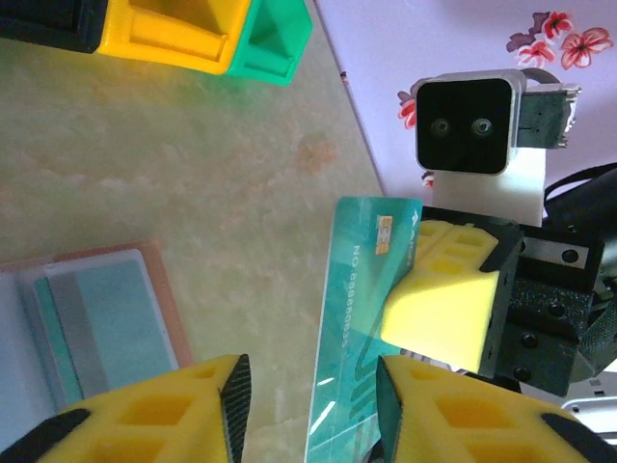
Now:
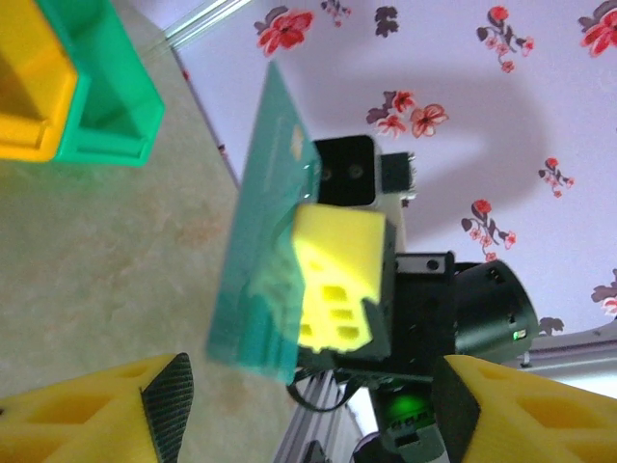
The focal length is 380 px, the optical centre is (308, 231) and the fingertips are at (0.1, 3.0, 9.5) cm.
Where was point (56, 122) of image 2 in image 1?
[232, 37]
